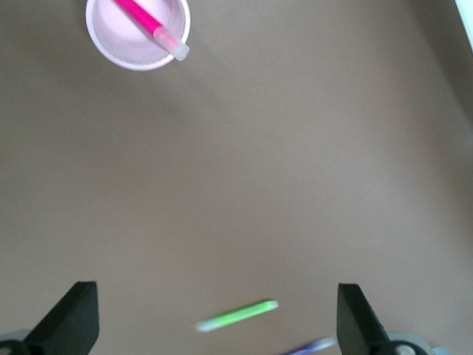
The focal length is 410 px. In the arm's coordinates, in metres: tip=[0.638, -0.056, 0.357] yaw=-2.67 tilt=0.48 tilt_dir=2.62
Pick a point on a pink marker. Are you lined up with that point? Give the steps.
Pink marker: pixel (126, 2)
Spot straight below the gripper: (151, 63)
Error right in the image ≈ -0.017 m
Error up in the image ≈ 0.063 m
Image right, in the arm's axes = (cos(yaw), sin(yaw)) = (cos(-2.67), sin(-2.67)) = (-0.891, -0.454)
Image up, in the arm's axes = (-sin(yaw), cos(yaw)) = (0.454, -0.891)
Move = error right × image right + error up × image up = -0.017 × (-0.891, -0.454) + 0.063 × (0.454, -0.891) = (0.044, -0.048) m
Target = tip + move = (0.638, -0.056) + (0.044, -0.048) = (0.682, -0.104) m
Distance to move = √(0.044² + (-0.048)²) = 0.065 m
Lined up (within 0.02 m)? 0.065 ≥ 0.02, so no
